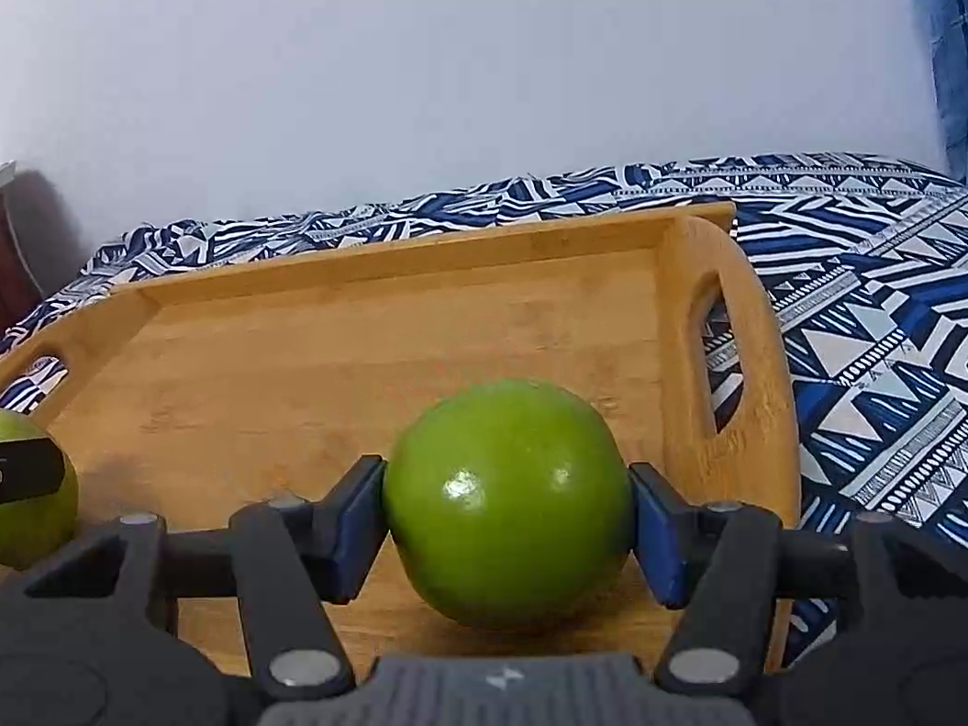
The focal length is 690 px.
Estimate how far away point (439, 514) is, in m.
0.113
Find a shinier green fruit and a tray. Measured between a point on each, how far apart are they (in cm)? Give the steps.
Shinier green fruit: at (507, 501), depth ~ 11.1 cm
Tray: at (217, 389), depth ~ 29.2 cm
Difference across the image ~ 13.3 cm
Depth difference = 29.2 - 11.1 = 18.1 cm
Total distance = sqrt(difference across the image**2 + depth difference**2) = sqrt(13.3**2 + 18.1**2) = 22.5 cm
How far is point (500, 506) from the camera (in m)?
0.111
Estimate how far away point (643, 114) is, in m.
0.564
